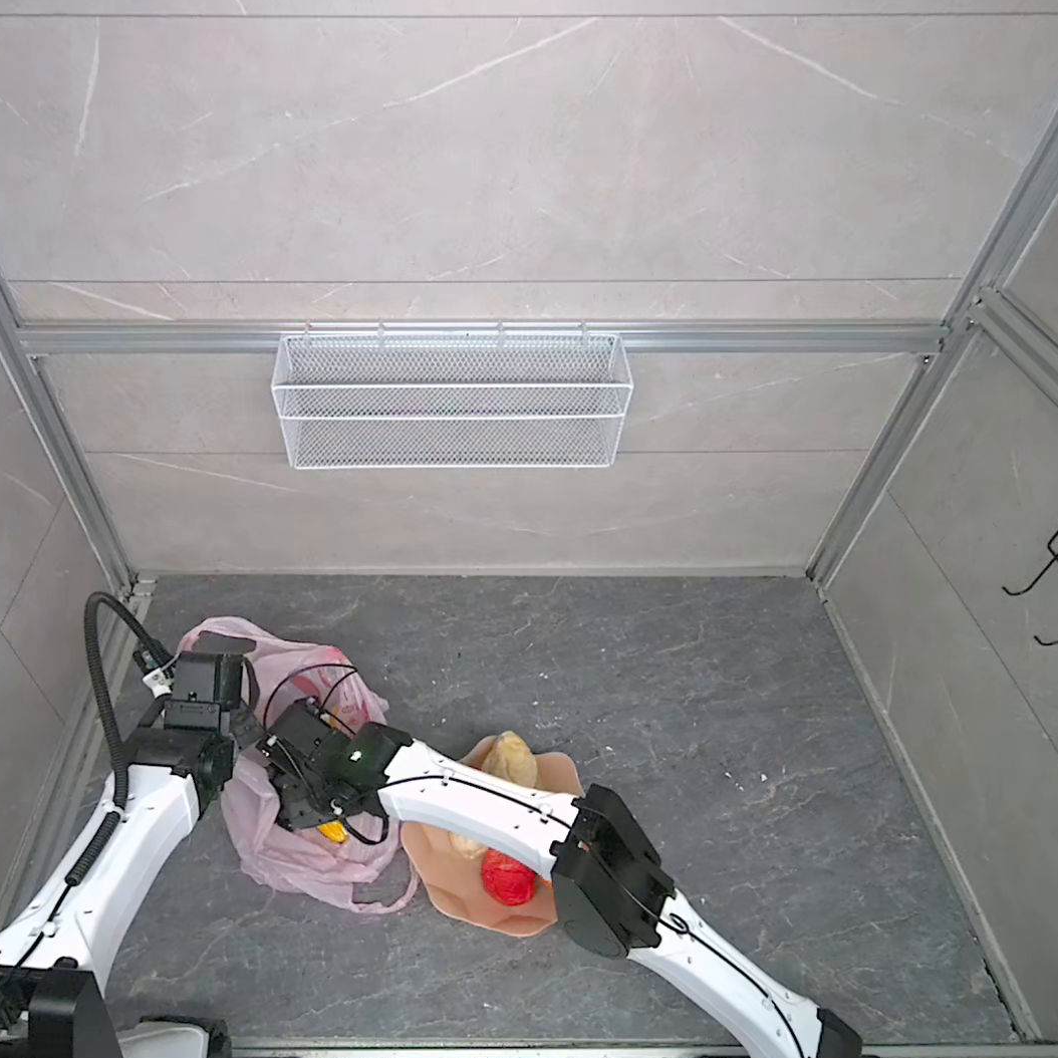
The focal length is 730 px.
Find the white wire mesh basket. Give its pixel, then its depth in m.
(338, 411), 1.023 m
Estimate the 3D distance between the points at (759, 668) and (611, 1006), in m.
0.56
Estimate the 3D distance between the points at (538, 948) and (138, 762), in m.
0.51
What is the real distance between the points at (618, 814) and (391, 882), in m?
0.38
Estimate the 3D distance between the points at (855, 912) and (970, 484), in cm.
56.5
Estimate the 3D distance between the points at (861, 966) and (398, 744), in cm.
60.7
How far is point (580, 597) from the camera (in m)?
1.20
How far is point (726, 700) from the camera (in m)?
1.08
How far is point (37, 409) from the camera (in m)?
0.99
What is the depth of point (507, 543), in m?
1.22
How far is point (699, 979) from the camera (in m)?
0.63
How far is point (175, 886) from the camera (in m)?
0.90
